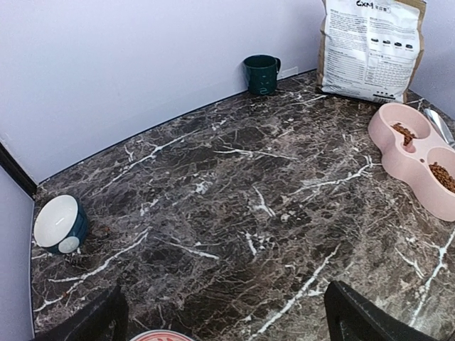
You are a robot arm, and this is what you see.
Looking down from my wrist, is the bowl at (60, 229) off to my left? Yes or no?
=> Yes.
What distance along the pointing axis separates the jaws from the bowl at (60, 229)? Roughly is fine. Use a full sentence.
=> Moving straight along its axis, the tool tip reaches the level of the bowl at (60, 229) after 25 cm.
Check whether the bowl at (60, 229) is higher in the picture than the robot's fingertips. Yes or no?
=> Yes.
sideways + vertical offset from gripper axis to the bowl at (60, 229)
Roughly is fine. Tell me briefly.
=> Go 31 cm to the left and 17 cm down.
